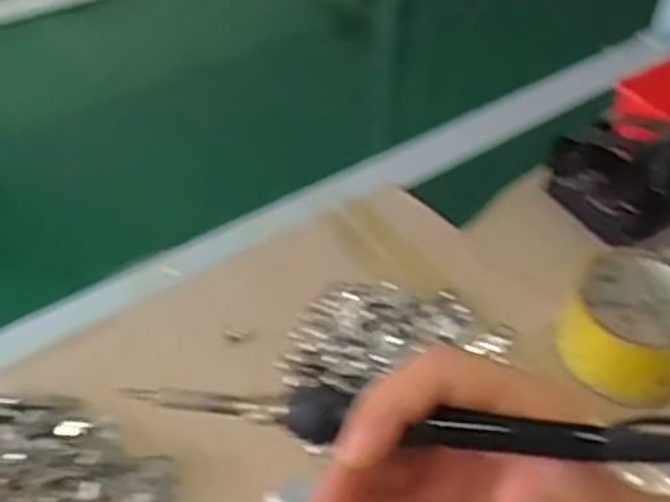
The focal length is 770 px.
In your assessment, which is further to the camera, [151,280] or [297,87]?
[297,87]

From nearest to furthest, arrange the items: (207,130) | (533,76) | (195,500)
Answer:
(195,500) < (533,76) < (207,130)

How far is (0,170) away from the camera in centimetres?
131.0

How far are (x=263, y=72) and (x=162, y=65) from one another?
170 millimetres

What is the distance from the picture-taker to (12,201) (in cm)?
133.2

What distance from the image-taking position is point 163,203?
1441mm

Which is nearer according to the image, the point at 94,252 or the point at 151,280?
the point at 151,280

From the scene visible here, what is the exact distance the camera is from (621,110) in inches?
23.72

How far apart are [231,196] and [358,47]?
37.4 cm

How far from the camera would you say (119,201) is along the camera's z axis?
1.425 metres

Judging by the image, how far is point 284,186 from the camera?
143.3 centimetres

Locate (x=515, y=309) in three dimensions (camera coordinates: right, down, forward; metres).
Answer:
(0.123, 0.040, 0.522)

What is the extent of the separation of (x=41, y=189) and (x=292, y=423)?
1183 mm

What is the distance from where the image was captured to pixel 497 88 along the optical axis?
1.209 meters

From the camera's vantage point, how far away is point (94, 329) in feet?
1.603

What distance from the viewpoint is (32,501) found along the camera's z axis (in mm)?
393

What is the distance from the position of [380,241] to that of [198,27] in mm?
845

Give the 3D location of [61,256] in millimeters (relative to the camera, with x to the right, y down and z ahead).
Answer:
(-490, 10, 1406)

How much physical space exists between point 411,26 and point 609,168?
0.820 m

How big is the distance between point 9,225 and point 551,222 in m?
1.047

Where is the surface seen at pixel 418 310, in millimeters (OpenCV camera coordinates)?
(54, 38, 498)

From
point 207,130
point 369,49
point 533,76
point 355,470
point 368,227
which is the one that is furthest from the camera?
point 207,130

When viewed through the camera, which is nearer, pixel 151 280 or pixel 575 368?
pixel 575 368
